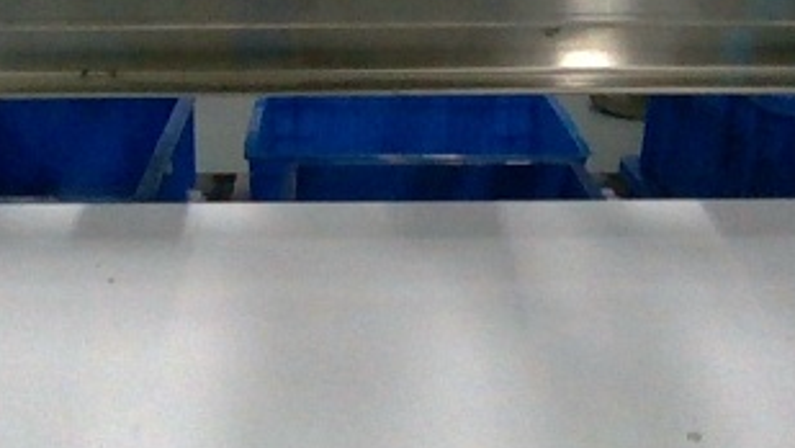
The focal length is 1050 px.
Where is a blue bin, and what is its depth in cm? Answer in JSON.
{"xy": [510, 127], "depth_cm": 158.2}
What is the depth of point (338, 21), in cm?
46.3
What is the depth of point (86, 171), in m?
1.599
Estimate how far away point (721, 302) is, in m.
0.477
